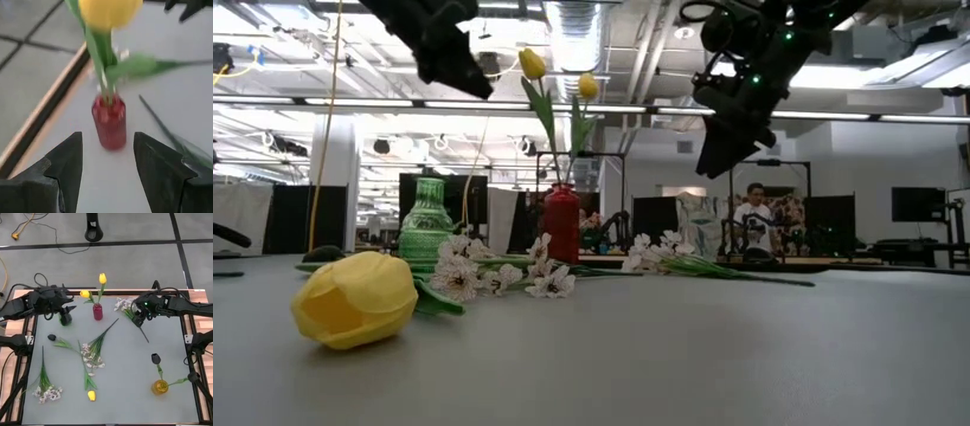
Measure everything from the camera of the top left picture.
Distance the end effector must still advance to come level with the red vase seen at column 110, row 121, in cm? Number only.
15.2
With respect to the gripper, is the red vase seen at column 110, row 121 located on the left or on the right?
right
